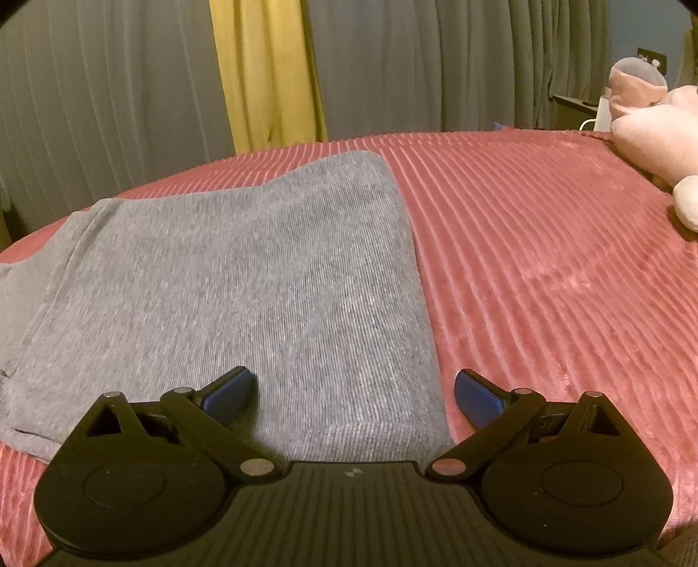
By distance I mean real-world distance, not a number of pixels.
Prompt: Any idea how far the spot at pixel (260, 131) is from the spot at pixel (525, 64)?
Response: Around 1.083 m.

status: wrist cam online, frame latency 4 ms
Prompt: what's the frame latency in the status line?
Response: Frame latency is 4 ms.

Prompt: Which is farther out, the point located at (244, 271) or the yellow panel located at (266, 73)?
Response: The yellow panel.

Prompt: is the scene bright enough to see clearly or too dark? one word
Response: bright

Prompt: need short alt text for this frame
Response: Gripper over grey garment on a bed

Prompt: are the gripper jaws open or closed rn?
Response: open

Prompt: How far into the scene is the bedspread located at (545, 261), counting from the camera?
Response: Around 0.197 m.

